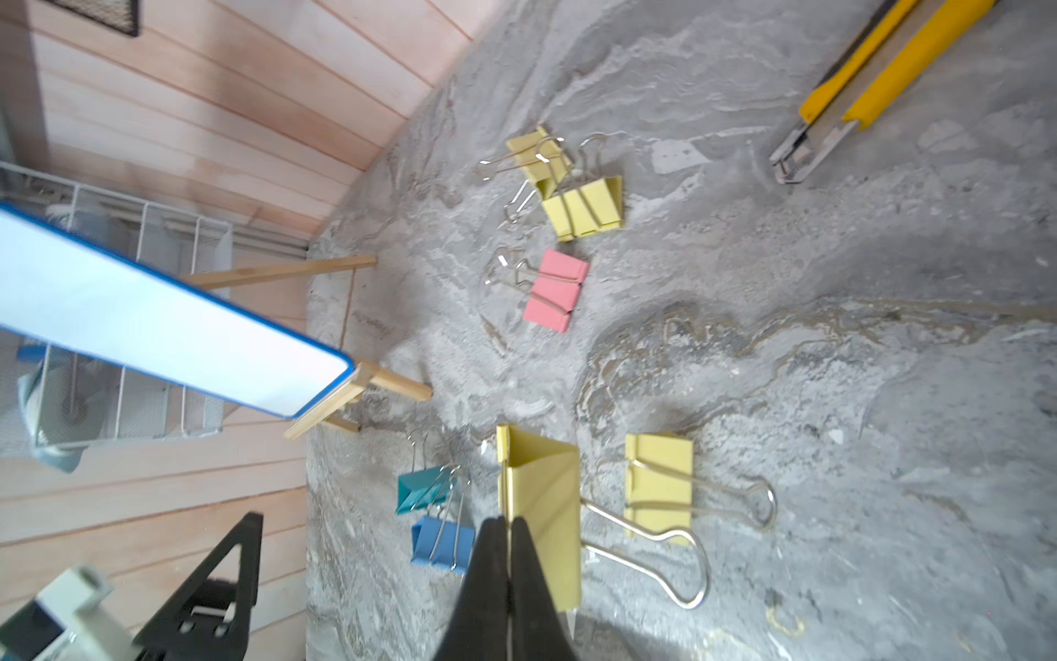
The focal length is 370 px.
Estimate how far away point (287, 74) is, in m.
0.441
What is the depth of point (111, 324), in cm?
31.6
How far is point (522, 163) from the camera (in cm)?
28.7
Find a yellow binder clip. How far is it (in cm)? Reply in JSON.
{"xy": [585, 210], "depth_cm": 25.3}
